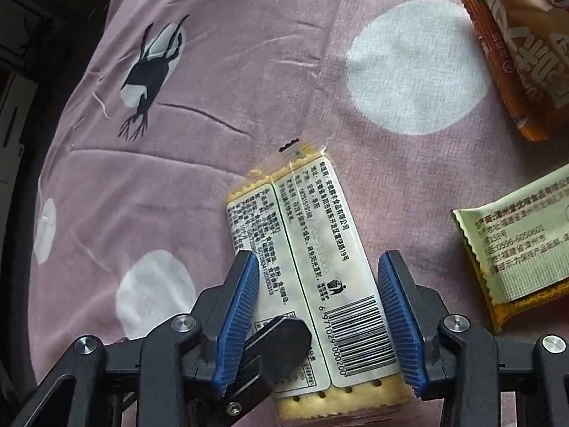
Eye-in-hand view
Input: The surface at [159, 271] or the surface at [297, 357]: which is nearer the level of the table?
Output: The surface at [159, 271]
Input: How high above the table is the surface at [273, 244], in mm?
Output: 18 mm
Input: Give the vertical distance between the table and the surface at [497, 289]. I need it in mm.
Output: 15 mm
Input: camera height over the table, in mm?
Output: 126 mm
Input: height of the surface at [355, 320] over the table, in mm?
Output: 18 mm
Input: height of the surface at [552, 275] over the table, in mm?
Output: 19 mm
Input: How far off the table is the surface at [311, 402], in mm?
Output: 18 mm
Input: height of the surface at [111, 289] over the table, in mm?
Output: 0 mm
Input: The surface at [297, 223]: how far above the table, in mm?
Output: 18 mm
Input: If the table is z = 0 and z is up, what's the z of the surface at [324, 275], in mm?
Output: 19 mm
